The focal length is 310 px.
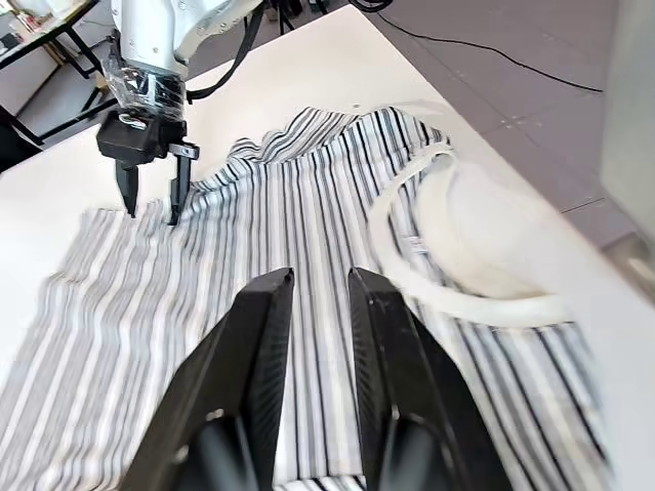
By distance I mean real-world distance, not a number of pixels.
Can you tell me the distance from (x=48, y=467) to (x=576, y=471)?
343mm

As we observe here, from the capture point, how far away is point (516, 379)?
0.558 ft

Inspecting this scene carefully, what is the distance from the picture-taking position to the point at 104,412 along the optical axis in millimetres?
236

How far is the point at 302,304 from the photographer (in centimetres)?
24.3

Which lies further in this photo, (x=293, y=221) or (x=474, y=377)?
(x=293, y=221)

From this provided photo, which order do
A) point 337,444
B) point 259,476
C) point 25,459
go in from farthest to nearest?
point 25,459, point 337,444, point 259,476

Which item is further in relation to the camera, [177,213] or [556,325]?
[177,213]

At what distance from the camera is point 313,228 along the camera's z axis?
0.293 meters

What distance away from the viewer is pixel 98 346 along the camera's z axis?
28.0 centimetres

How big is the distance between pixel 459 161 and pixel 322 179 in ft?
0.442

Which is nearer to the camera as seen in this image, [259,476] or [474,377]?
[259,476]

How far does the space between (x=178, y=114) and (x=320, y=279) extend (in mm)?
225

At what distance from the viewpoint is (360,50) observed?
50.7cm

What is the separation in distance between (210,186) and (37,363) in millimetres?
247

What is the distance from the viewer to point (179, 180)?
13.76 inches

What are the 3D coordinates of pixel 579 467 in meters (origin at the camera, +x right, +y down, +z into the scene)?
(0.121, 0.106, 0.139)

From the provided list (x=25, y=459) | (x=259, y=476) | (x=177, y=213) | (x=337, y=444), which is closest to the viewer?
(x=259, y=476)

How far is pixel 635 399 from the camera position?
5.80 inches

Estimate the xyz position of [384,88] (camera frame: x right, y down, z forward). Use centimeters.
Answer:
(7.4, -20.0, 41.0)

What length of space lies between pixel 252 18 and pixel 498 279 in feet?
1.128

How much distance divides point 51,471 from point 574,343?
0.366m

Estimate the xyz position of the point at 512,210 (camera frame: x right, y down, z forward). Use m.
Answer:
(0.142, -0.027, 0.240)

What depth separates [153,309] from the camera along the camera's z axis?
0.289 metres
